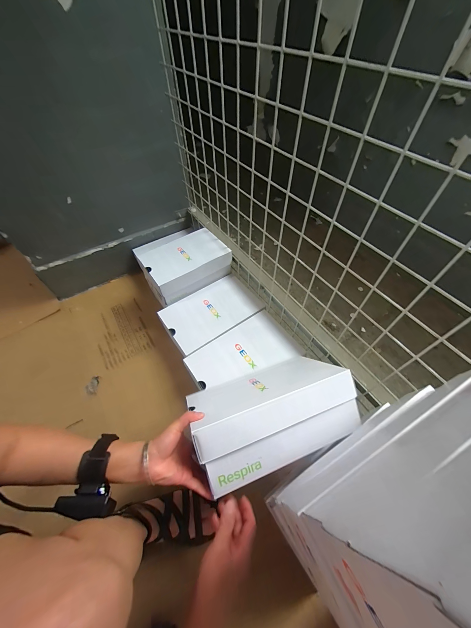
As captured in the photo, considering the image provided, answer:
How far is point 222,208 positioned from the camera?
74.3 cm

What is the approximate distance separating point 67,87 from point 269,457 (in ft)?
3.950

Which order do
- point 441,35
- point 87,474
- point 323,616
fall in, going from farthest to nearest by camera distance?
point 441,35 → point 323,616 → point 87,474

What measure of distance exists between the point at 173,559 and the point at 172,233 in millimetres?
1012

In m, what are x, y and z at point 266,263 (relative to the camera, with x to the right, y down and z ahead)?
(0.141, -0.227, 1.061)

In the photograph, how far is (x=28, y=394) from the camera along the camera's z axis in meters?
0.681

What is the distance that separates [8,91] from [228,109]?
2.124 feet

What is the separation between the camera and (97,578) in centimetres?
18.0

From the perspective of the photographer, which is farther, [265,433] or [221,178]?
[221,178]

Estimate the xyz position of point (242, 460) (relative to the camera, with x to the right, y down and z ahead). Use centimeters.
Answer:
(1.2, 23.4, 37.5)

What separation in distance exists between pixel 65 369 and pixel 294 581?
31.90 inches

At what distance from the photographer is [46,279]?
884 mm

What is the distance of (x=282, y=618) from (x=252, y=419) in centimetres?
45.3

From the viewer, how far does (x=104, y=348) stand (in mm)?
817

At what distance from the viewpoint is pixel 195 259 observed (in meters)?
0.763

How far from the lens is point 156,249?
2.657 ft

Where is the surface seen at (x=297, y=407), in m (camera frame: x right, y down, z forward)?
(0.105, 0.159, 0.397)

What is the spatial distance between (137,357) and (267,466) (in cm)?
58.2

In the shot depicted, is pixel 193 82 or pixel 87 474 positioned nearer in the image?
pixel 87 474

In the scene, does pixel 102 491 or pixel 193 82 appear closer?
pixel 102 491

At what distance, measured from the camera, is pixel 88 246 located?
889mm

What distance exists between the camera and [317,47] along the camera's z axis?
311 mm

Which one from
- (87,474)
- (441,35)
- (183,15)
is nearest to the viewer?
(87,474)
